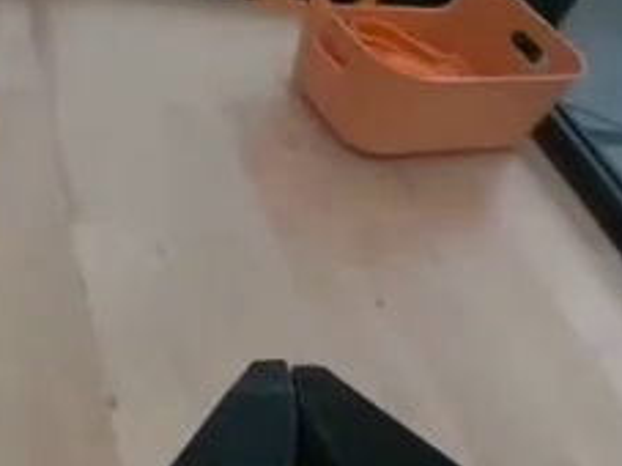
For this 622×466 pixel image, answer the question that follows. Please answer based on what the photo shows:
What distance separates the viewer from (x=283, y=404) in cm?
9.0

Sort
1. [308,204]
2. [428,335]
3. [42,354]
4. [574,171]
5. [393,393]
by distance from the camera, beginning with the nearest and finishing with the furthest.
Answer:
[42,354]
[393,393]
[428,335]
[308,204]
[574,171]

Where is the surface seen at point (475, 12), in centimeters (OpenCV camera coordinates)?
(9.9, -13.7, 56.7)

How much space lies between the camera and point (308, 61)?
0.486m

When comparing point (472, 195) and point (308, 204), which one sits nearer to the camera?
point (308, 204)

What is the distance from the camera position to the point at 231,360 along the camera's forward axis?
0.346 m

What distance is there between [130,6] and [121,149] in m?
0.134

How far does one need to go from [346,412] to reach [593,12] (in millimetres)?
3447

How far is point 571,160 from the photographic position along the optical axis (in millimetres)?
536

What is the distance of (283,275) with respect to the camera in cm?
39.3

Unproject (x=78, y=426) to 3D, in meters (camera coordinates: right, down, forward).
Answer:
(-0.081, 0.067, 0.299)

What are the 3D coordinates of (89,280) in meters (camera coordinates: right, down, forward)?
(-0.090, 0.019, 0.348)

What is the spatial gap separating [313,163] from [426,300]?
3.77 inches

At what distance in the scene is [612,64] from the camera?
301.8cm

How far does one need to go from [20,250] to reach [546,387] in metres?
0.233

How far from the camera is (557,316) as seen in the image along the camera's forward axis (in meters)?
0.442

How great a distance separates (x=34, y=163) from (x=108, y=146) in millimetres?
40

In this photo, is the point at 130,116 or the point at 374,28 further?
the point at 374,28

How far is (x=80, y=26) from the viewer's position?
0.479m

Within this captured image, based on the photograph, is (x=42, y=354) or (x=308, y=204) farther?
(x=308, y=204)

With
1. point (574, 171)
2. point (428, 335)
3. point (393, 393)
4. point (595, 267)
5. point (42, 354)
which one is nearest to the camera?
point (42, 354)

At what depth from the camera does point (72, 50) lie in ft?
1.506

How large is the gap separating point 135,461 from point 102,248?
0.102m
